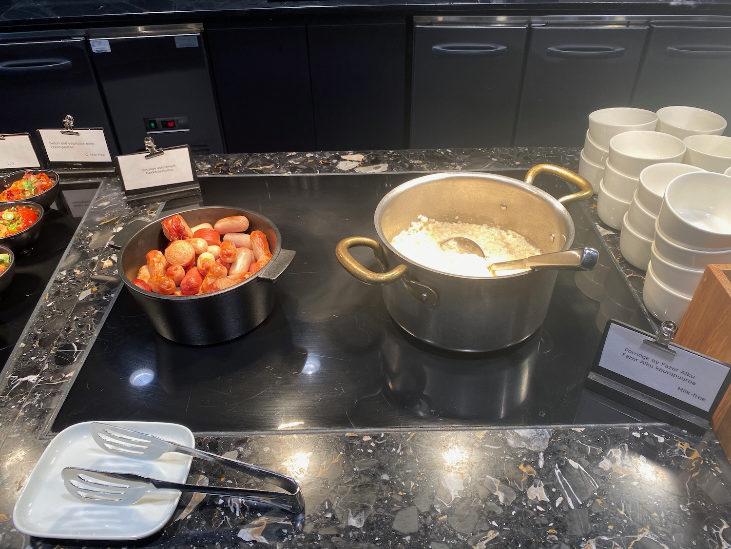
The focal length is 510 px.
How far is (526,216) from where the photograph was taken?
102cm

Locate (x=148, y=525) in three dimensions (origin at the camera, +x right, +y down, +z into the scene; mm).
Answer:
(-269, 311, 635)

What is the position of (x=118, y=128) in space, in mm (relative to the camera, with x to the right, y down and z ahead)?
(-1221, -719, 2533)

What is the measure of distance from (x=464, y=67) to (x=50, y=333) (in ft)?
6.74

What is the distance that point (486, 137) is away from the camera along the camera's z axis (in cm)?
258

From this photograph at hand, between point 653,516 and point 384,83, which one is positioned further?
point 384,83

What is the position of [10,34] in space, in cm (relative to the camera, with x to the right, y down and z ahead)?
(-158, -107, 229)

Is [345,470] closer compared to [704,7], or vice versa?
[345,470]

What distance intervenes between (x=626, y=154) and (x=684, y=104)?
1749 millimetres

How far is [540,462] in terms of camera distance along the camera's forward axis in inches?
28.2

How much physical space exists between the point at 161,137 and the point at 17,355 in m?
1.91

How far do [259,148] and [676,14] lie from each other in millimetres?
1998

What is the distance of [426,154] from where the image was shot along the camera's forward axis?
1471 mm

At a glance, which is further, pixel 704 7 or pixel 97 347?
pixel 704 7

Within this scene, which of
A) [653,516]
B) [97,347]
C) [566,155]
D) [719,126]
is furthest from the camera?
[566,155]

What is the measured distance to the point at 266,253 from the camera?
0.97 metres

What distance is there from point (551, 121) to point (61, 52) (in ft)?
7.51

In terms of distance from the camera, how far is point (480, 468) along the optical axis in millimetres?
709

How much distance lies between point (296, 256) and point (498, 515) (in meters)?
0.66

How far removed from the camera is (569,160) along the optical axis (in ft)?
4.77

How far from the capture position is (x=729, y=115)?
2541mm

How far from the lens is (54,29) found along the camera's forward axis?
2273 millimetres

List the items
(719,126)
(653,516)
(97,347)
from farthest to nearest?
(719,126)
(97,347)
(653,516)
